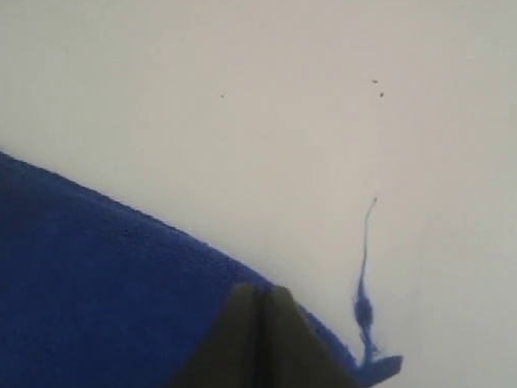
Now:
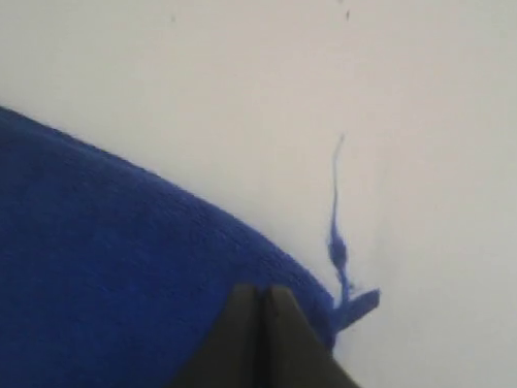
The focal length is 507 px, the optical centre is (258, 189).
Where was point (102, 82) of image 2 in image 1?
[157, 143]
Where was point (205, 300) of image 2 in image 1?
hidden
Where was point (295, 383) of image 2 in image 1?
on the gripper
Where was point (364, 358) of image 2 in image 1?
out of view
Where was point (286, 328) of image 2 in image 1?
on the gripper
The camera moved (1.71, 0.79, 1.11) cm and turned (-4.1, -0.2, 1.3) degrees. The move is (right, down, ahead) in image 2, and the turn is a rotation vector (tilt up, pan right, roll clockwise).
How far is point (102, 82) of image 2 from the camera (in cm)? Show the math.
In image 1: (157, 143)
Lens distortion: small
Corrected for the turn = (157, 143) rotated by (4.1, 0.2, -1.3) degrees = (157, 108)
Shift in x = 157 − 102 = 55 px
Pixels from centre = 157 − 258 = -101 px
Depth = (focal length × move right − pixels from centre × move ahead) ÷ shift = (507 × 1.71 − (-101) × 1.11) ÷ 55 = (866.97 − (-112.11)) ÷ 55 = 979.08 ÷ 55 = 17.8 cm
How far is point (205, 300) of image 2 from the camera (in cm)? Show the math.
In image 1: hidden, so can't triangulate
Depth ≈ 15.5 cm
